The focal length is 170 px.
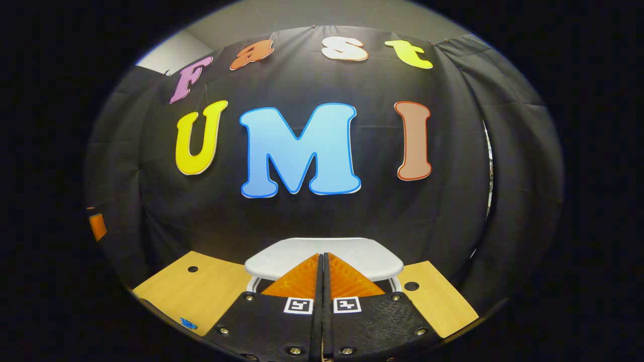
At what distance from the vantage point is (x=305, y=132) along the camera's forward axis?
1.339 ft

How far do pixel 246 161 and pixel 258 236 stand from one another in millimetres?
275

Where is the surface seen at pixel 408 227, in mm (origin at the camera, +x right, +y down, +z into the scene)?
(299, 167, 491)

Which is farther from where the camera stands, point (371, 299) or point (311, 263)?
point (311, 263)

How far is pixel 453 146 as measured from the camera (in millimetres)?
416

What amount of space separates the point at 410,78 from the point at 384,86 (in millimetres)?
146

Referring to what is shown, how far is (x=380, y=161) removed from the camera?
1.437ft

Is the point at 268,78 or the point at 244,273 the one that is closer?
the point at 268,78

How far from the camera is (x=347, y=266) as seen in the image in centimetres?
11.8

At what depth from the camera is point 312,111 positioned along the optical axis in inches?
16.20

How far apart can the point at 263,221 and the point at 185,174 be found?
0.38 m

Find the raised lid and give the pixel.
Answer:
(282, 259)

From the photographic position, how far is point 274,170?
0.42m

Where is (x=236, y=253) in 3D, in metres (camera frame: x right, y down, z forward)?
(-0.337, 0.298, 0.507)

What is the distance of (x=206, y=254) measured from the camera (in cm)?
52.6

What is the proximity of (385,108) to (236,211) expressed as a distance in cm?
59.7

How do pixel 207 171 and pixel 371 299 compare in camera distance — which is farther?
pixel 207 171

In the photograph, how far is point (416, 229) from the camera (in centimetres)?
49.2
